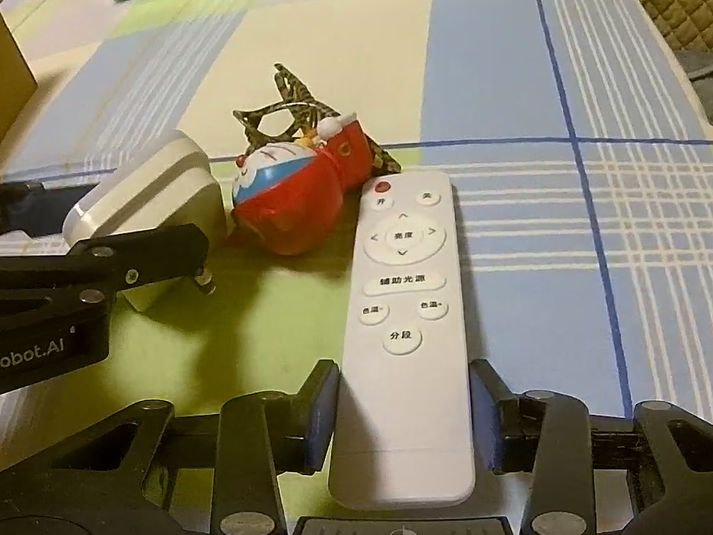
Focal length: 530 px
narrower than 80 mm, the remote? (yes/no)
Yes

